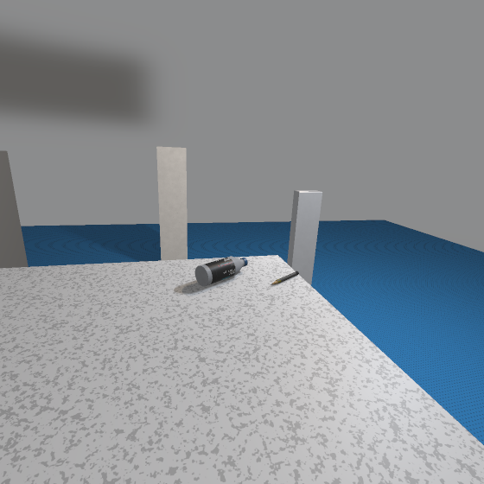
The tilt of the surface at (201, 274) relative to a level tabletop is 89 degrees.
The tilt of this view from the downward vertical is 73 degrees.
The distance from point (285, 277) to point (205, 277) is 26.2 cm.
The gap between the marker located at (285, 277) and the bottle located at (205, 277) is 11.5 cm.
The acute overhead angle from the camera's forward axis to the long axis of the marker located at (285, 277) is 44 degrees.
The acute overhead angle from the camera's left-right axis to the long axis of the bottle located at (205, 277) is 46 degrees.
